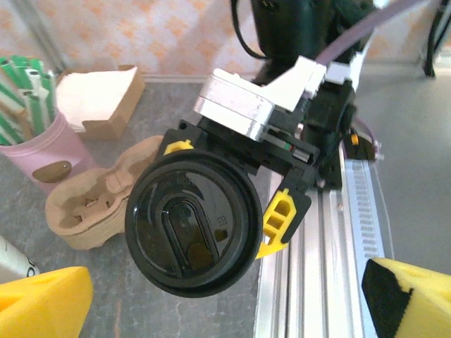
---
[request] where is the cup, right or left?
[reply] Left
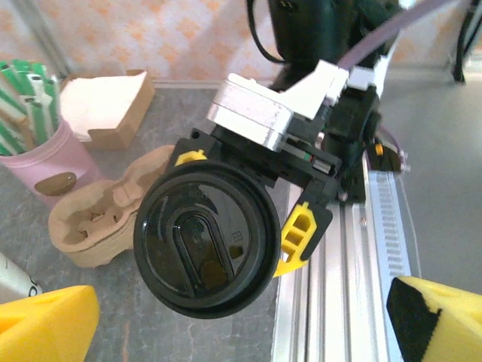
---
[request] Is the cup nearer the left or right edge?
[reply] Left
